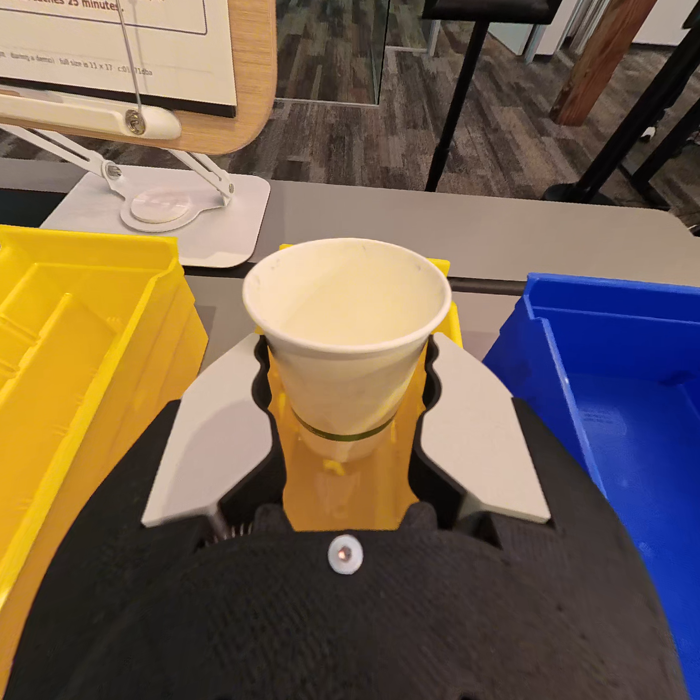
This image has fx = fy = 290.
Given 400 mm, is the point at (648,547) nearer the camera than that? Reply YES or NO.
YES
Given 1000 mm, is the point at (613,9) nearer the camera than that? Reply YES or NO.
NO
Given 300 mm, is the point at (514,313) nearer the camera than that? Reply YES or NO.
YES
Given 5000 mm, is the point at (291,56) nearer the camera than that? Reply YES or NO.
YES
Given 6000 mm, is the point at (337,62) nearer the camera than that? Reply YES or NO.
YES
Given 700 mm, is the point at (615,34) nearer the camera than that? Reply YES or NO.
NO
